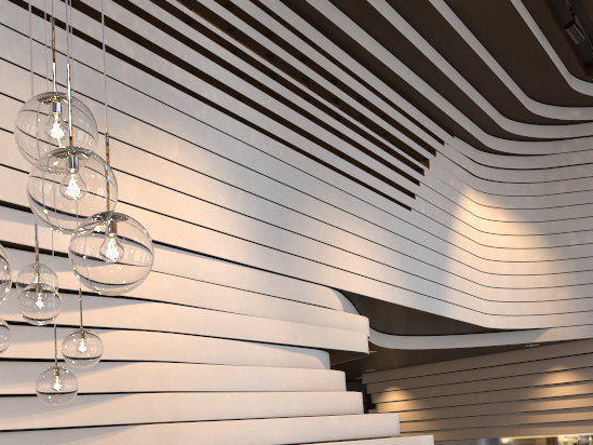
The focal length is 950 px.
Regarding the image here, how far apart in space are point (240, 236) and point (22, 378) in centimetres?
209

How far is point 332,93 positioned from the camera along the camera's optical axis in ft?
28.5

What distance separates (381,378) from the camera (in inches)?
643

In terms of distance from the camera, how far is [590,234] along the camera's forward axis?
41.2 feet

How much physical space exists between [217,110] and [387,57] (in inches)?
132

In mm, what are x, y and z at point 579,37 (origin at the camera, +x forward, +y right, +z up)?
(10460, 3078, 2002)

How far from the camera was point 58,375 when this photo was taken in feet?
12.6

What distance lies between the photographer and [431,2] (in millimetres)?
9065

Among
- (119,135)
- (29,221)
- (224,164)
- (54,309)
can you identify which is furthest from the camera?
(224,164)

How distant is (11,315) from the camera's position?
4.87 meters

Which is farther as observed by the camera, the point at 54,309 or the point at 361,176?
the point at 361,176

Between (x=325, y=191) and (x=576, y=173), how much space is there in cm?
587

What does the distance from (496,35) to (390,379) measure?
747 cm

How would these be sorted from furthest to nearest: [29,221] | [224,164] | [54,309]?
[224,164] → [29,221] → [54,309]

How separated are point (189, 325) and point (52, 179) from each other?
13.8 feet

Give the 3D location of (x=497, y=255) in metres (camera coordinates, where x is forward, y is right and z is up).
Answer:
(12.40, 2.64, -0.43)

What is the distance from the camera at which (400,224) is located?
9.59 m

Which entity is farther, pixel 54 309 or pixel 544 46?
pixel 544 46

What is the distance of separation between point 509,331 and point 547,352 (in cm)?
97

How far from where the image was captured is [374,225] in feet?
29.4

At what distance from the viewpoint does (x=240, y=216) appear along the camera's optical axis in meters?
6.71

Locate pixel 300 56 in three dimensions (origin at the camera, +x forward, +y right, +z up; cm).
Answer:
(830, 4, 140)

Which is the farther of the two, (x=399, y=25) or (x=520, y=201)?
(x=520, y=201)
